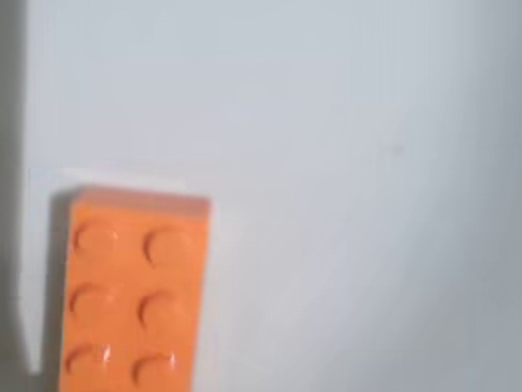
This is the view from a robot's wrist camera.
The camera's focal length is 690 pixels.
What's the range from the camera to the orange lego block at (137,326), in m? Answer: 0.100
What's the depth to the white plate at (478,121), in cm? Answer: 10.8
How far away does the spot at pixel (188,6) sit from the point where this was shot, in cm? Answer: 11.0
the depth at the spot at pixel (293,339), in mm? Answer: 110
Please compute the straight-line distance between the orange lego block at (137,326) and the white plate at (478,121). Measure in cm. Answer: 5.8
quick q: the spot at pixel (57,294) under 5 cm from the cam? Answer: Nope
